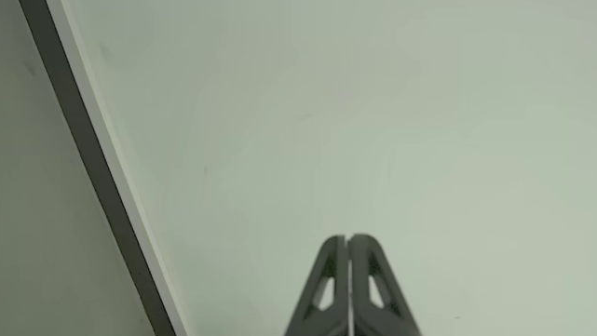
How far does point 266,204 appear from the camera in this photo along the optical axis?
0.749m

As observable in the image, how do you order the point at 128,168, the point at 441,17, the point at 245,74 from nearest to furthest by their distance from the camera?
the point at 441,17, the point at 245,74, the point at 128,168

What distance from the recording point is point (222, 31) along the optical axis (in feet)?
2.145

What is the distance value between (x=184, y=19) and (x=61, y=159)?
287 millimetres

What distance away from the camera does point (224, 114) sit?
0.699 metres

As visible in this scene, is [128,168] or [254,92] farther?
[128,168]

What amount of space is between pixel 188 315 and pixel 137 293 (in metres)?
0.104

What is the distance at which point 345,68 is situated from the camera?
647 millimetres

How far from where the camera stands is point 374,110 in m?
0.661

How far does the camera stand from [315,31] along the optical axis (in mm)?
634

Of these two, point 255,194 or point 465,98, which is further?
point 255,194

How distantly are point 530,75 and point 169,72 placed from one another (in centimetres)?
50.7

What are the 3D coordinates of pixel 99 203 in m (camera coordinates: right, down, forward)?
(-0.333, 0.061, 0.788)

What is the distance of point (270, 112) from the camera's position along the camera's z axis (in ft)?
2.254

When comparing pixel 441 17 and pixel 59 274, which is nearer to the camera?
pixel 441 17

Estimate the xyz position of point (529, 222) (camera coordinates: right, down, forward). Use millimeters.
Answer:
(368, 87, 688)

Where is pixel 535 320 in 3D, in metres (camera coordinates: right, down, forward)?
(0.426, 0.273, 0.754)

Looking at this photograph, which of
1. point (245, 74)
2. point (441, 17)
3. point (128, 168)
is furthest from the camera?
point (128, 168)

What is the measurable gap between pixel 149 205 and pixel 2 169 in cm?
22.5

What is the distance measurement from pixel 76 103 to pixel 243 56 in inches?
10.61

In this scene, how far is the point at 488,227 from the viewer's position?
70.2 centimetres

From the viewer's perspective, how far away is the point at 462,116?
0.645 meters

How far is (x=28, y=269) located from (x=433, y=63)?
61.9cm
